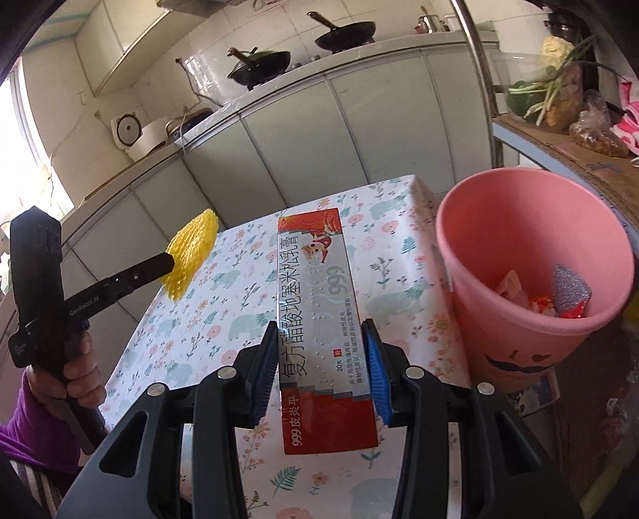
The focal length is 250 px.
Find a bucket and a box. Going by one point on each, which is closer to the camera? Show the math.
Bucket: pixel (524, 220), depth: about 23.9 cm
Box: pixel (327, 404), depth: about 9.0 cm
Compare the depths: 9.0 < 23.9
Closer: box
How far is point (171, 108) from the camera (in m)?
1.28
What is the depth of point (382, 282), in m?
0.24
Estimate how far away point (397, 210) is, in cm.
30.7
